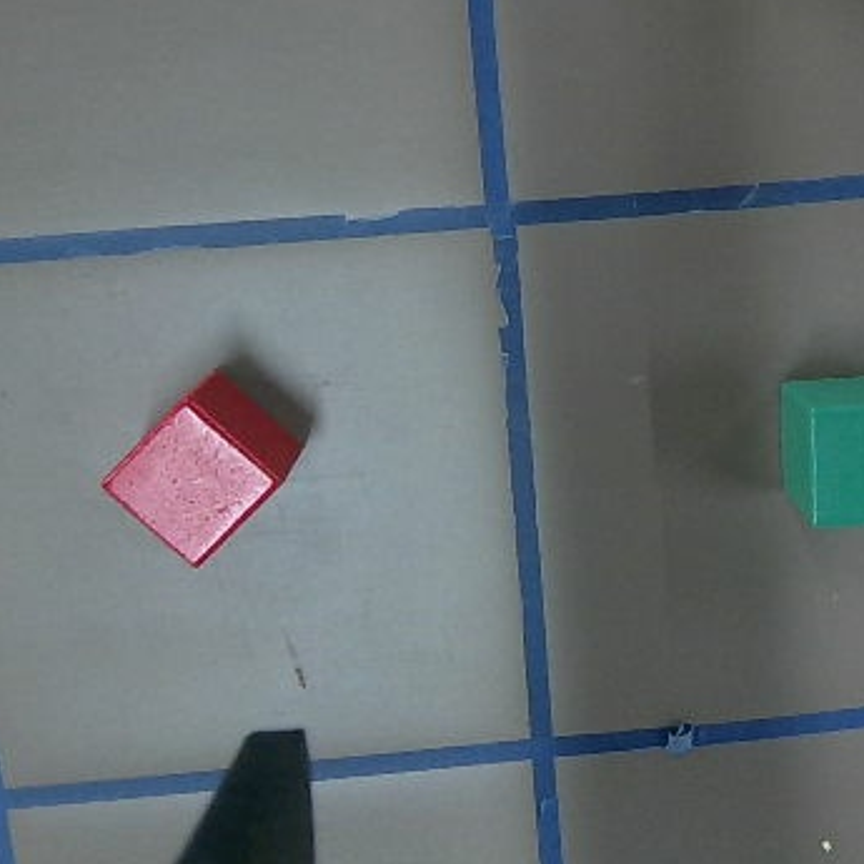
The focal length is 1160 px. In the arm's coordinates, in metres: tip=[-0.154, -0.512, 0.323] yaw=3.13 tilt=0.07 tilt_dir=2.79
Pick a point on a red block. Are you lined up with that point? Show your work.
Red block: at (216, 454)
Going straight down, the gripper lands at: (546, 362)
Offset right in the image ≈ -0.127 m
Offset up in the image ≈ -0.023 m
Image right, in the arm's axes = (cos(yaw), sin(yaw)) = (cos(3.13), sin(3.13)) = (-1.000, 0.012)
Image up, in the arm's axes = (-sin(yaw), cos(yaw)) = (-0.012, -1.000)
Move = offset right * image right + offset up * image up = -0.127 * (-1.000, 0.012) + (-0.023) * (-0.012, -1.000) = (0.127, 0.021) m
Goal = tip + move = (-0.154, -0.512) + (0.127, 0.021) = (-0.027, -0.491) m
Length of the move = sqrt(0.127^2 + 0.021^2) = 0.129 m
Lined up (within 0.02 m)? 0.129 >= 0.02, so no
